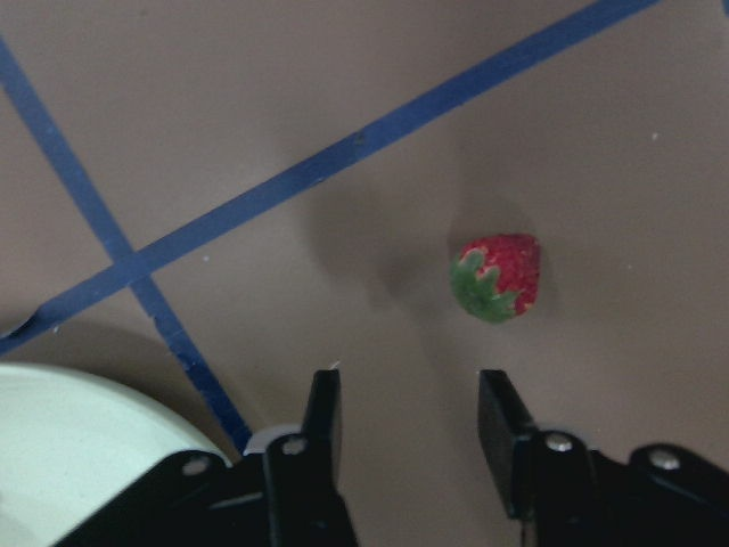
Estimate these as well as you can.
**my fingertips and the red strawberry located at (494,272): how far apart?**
~5.2 centimeters

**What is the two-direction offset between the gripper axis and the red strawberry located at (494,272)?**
2.9 centimeters right, 3.3 centimeters up

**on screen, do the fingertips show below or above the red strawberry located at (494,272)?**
below

